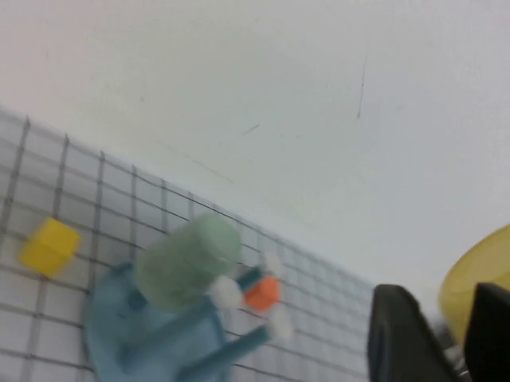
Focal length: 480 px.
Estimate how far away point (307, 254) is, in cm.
94.2
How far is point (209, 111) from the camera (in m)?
0.654
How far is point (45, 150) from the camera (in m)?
0.591
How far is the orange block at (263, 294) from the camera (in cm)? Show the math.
Actual size ≈ 6.1 cm
Edge pixels: (249, 306), (279, 283)
Apparent size = √((279 - 249)² + (306 - 283)²) = 38 px
Distance from the camera = focal length · actual size / apparent size = 480 · 6.1 / 38 = 77.1 cm
